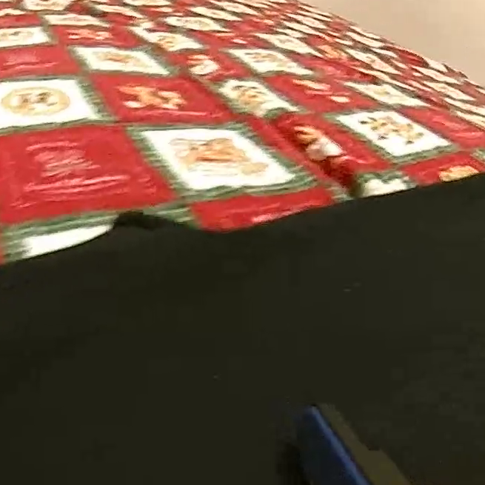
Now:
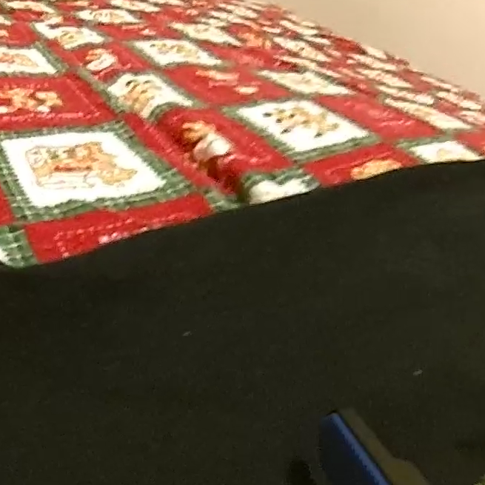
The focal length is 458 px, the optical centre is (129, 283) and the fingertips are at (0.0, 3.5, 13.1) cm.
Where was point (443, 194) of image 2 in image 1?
out of view
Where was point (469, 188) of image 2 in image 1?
out of view
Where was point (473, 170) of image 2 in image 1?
out of view
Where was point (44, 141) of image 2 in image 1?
[180, 134]
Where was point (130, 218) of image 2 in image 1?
[275, 203]
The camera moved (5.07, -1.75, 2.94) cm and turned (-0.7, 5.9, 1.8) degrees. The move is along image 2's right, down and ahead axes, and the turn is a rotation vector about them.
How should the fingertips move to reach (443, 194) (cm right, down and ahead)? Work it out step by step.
Match in image 1: out of view, so can't triangulate
Depth ≈ 20.5 cm
Right of the camera ≈ 17.3 cm
Down from the camera ≈ -4.9 cm
Offset = (right, down, depth) - fingertips = (17.3, -4.9, 20.5) - (0.0, 3.5, 13.1) = (17.3, -8.4, 7.4) cm
Is that point where the fingertips would close? no
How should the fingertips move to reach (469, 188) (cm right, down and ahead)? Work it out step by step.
Match in image 1: out of view, so can't triangulate
Depth ≈ 21.2 cm
Right of the camera ≈ 20.2 cm
Down from the camera ≈ -5.7 cm
Offset = (right, down, depth) - fingertips = (20.2, -5.7, 21.2) - (0.0, 3.5, 13.1) = (20.2, -9.2, 8.1) cm
Is that point where the fingertips would close? no
